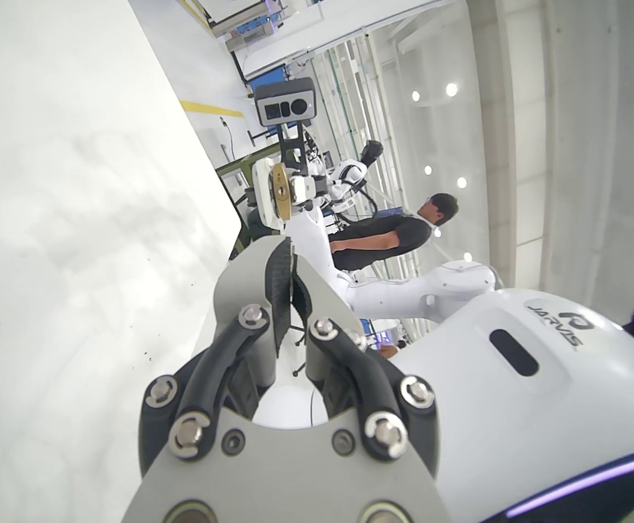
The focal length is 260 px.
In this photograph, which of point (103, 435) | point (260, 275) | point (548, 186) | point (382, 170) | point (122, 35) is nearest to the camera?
point (260, 275)

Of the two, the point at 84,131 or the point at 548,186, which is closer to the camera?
the point at 84,131

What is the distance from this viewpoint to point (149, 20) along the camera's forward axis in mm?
2013

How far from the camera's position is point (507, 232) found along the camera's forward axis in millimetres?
4422

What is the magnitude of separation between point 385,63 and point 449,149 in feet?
6.44

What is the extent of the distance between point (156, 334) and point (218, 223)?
34.6 cm

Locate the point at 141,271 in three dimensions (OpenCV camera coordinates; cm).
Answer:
(-22.7, 1.3, 31.8)

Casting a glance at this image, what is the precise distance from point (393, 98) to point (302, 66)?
1991mm

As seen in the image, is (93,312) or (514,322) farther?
(514,322)

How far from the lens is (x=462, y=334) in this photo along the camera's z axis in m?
0.37

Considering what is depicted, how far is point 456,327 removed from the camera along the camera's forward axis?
385 millimetres

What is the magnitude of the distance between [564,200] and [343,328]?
4.48 meters

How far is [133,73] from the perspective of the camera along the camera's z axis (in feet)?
1.41

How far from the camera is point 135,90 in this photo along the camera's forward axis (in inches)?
16.71

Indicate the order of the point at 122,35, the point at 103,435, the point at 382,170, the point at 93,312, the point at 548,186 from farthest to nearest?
the point at 382,170 > the point at 548,186 > the point at 122,35 > the point at 93,312 > the point at 103,435

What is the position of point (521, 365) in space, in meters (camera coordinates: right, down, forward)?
(0.228, 0.116, 0.295)

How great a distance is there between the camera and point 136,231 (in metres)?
0.33

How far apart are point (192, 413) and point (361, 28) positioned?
5.25m

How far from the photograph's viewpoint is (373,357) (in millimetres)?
84

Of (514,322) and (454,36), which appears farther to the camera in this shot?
(454,36)

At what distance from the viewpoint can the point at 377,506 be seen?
50mm

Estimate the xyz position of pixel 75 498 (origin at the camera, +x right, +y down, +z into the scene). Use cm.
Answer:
(-18.2, 18.2, 16.3)

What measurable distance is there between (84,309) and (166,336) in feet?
0.38
